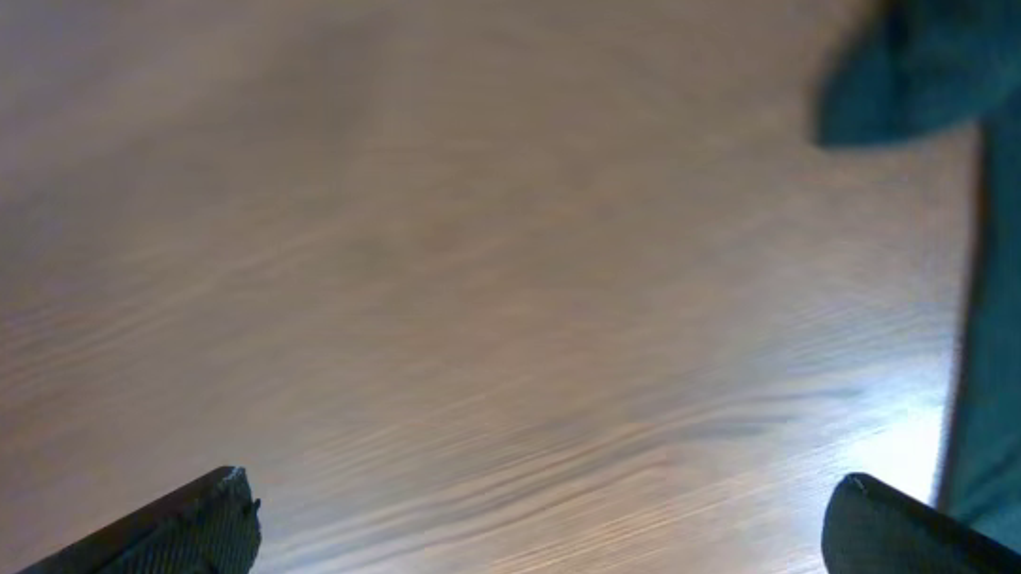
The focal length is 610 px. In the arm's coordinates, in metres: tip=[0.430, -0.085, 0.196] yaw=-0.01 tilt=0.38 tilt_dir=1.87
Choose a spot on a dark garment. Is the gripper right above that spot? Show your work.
Dark garment: pixel (1004, 44)
Spot straight below the gripper: (593, 321)
Gap right in the image: about 0.174 m
Gap up in the image: about 0.126 m
Image right, in the arm's axes = (cos(yaw), sin(yaw)) = (cos(-0.01), sin(-0.01)) = (1.000, -0.010)
Image up, in the arm's axes = (-sin(yaw), cos(yaw)) = (0.010, 1.000)
Move = gap right * image right + gap up * image up = 0.174 * (1.000, -0.010) + 0.126 * (0.010, 1.000) = (0.175, 0.124) m
Target = tip + move = (0.430, -0.085) + (0.175, 0.124) = (0.605, 0.039) m
Length of the move = sqrt(0.175^2 + 0.124^2) = 0.214 m
Lined up (within 0.02 m)? 0.214 >= 0.02, so no
